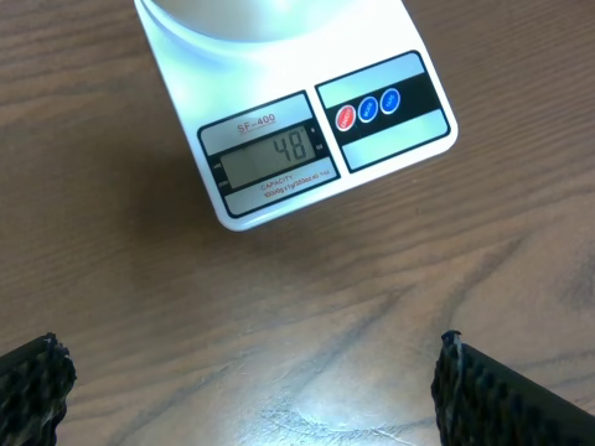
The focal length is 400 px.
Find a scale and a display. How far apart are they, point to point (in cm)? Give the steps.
Scale: at (315, 109), depth ≈ 23.2 cm
Display: at (275, 154), depth ≈ 22.7 cm
Offset across the image ≈ 3.5 cm
Depth offset = 23.2 - 22.7 = 0.5 cm
Total distance = √(offset across the image² + depth offset²) = √(3.5² + 0.5²) = 3.5 cm
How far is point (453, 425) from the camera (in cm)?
9.4
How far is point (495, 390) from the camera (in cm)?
7.8
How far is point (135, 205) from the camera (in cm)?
23.3
